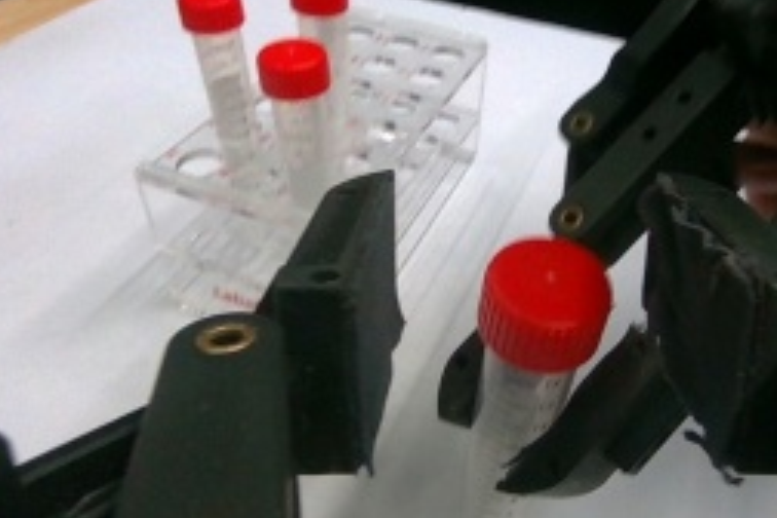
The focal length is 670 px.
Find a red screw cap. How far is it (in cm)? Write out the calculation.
Pixel: (211, 4)
Opposite edges: (180, 7), (242, 7)
Apparent span = 242 - 180 = 62 px
Actual span ≈ 2.0 cm
Distance = focal length · actual span / apparent span = 670 · 2.0 / 62 = 21.6 cm
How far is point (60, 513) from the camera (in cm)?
6.1
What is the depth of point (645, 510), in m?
0.23
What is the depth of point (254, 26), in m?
0.48
